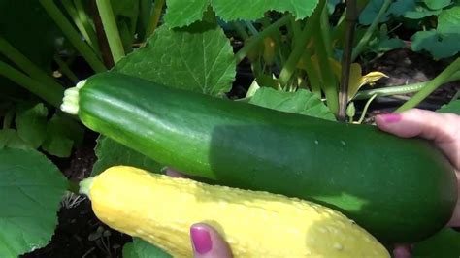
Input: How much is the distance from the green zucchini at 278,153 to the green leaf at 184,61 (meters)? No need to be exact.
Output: Close to 0.17 m.
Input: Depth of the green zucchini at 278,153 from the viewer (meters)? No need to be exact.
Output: 0.71 m, roughly.
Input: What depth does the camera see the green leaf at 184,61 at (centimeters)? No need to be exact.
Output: About 85 cm from the camera.
